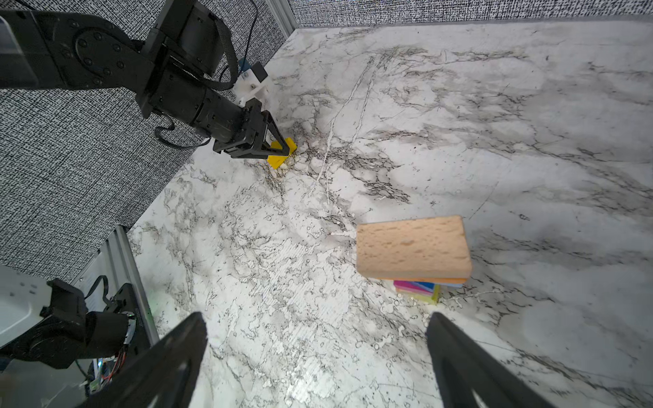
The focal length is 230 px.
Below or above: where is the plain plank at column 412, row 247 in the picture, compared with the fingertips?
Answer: Above
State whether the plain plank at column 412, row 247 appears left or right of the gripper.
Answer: Right
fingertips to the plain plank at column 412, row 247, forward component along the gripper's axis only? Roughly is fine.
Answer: 4 centimeters
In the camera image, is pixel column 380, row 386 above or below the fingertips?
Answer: Below
